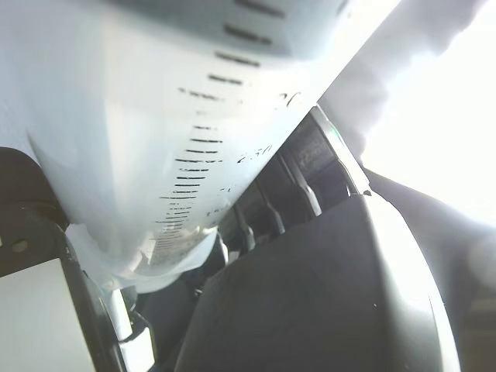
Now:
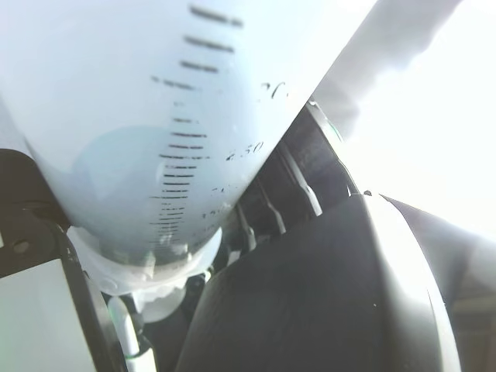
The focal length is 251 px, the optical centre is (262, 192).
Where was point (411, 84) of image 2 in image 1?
[445, 69]
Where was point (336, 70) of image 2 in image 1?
[365, 52]
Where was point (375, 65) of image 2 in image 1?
[408, 47]
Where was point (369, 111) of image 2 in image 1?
[397, 97]
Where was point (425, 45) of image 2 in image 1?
[464, 26]
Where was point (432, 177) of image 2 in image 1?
[458, 170]
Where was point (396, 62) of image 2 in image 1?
[431, 44]
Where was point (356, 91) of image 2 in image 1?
[385, 75]
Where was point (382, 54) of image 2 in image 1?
[416, 35]
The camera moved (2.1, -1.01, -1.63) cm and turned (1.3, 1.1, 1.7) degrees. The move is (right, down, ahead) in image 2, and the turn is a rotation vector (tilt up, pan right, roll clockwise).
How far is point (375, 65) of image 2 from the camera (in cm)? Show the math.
In image 1: (408, 47)
Lens distortion: small
Corrected for the turn = (408, 47) rotated by (-1.3, -1.1, -1.7) degrees = (396, 52)
Parallax in x = 396 − 375 = 21 px
Pixels from centre = 396 − 262 = 134 px
Depth = (focal length × move right − pixels from centre × move ahead) / parallax = (251 × 2.1 − 134 × (-1.63)) / 21 = (527.1 − (-218.42)) / 21 = 745.52 / 21 = 35.5 cm
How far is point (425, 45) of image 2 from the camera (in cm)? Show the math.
In image 1: (464, 26)
Lens distortion: too large to triangulate
Estimated depth ≈ 31.7 cm
